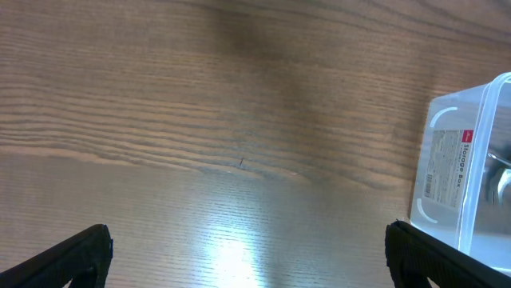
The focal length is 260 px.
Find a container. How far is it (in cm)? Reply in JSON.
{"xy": [458, 214], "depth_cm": 23.9}
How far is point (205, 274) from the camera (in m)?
0.321
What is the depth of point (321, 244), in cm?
32.5
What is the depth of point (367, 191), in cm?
32.4
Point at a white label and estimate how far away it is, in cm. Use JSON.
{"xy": [451, 145], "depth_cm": 26.6}
